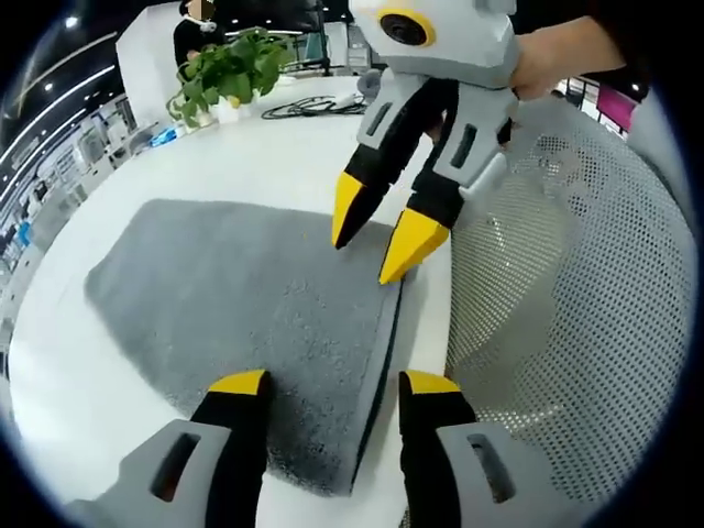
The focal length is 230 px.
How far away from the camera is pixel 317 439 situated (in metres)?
0.096

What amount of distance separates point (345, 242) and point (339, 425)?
115 millimetres

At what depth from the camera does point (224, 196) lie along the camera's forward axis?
0.264 metres

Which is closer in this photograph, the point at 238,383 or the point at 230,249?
the point at 238,383

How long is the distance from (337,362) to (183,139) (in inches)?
32.09

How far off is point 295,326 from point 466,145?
0.463 feet

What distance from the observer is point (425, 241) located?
11.1 cm

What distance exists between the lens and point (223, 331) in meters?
0.135

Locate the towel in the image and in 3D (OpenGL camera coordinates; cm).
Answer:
(242,297), at (-7.1, -2.0, -15.2)

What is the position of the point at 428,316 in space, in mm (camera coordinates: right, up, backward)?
(59, -33, -155)

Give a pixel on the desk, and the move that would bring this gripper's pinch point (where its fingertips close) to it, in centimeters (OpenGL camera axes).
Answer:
[275, 154], offset (-10.8, 23.3, -20.6)

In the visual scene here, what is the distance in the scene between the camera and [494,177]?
9.1 cm

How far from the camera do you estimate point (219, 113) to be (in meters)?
0.533

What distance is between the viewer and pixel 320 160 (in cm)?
30.5

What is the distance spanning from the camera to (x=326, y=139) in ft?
1.180

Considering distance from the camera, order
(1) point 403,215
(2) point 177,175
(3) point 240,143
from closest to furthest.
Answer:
(1) point 403,215 < (2) point 177,175 < (3) point 240,143

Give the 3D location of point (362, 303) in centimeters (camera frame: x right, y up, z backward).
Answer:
(1.1, -2.2, -14.9)

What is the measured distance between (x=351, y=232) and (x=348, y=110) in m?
0.473

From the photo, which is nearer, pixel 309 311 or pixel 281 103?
pixel 309 311

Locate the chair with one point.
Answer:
[572, 286]
